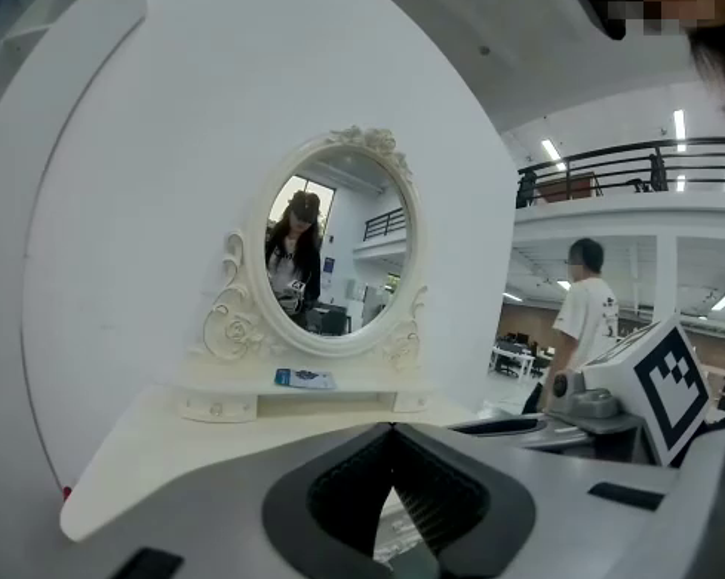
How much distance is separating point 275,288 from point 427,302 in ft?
1.65

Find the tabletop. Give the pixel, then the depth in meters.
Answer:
(208, 437), 0.348 meters

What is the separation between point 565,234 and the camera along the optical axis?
2023mm

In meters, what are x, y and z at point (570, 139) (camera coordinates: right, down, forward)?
(4.116, -3.306, 3.024)

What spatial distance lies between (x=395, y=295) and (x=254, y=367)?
18.78 inches

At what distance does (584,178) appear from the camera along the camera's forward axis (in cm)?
193.3

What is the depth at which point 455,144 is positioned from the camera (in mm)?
820

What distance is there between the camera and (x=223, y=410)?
0.40 metres

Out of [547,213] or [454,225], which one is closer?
[454,225]

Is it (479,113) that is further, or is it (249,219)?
(479,113)

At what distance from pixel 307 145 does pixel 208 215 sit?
1.020ft

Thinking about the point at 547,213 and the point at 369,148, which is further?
the point at 547,213

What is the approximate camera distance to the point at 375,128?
60.6cm

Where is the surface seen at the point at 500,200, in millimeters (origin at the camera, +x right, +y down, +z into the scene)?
(692, -478, 987)

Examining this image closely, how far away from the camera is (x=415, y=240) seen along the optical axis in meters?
0.73

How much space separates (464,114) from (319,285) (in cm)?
102.5

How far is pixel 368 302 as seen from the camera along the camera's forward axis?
713mm

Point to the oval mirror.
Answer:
(334,243)

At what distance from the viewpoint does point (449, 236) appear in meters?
0.81
